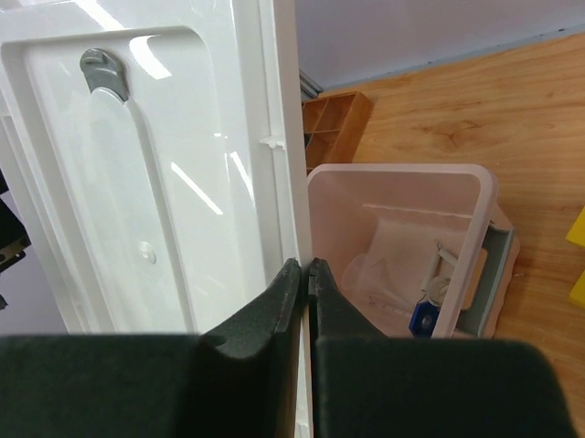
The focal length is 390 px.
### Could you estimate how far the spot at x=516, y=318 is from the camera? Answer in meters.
0.420 meters.

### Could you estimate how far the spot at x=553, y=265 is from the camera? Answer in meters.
0.413 meters.

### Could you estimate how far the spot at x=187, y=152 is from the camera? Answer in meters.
0.173 meters.

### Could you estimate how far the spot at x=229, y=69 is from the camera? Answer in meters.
0.136 meters.

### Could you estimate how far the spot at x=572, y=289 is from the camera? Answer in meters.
0.377 meters.

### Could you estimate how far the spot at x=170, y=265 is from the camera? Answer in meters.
0.201 meters.

